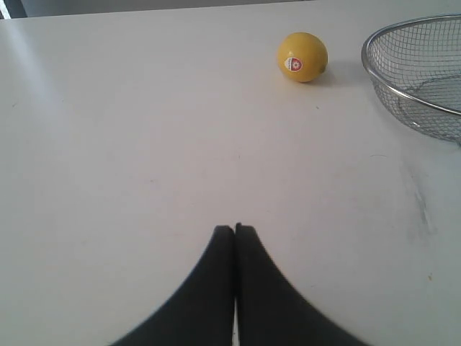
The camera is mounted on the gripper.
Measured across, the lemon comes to 5.8 cm.
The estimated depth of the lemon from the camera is 41.3 cm.
